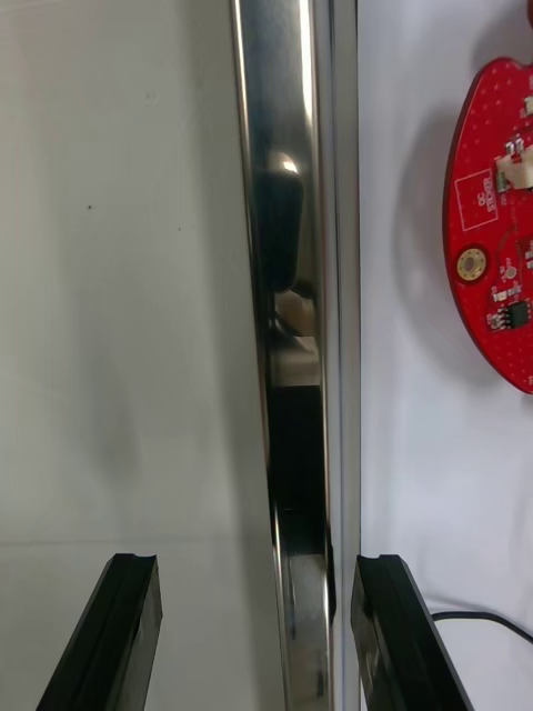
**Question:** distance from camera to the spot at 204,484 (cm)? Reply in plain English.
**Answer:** The spot at 204,484 has a depth from the camera of 12.0cm.

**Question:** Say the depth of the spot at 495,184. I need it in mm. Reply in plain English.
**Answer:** The distance between the lens and the spot at 495,184 is 78mm.

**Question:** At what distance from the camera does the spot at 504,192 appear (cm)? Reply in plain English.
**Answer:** From the viewpoint of this photo, the spot at 504,192 is 7.9cm away.

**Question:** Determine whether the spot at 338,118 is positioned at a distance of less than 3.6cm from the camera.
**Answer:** No.

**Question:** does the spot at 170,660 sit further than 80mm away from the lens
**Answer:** Yes.

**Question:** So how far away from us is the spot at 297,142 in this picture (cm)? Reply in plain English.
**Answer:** The distance from the camera to the spot at 297,142 is 6.4cm.

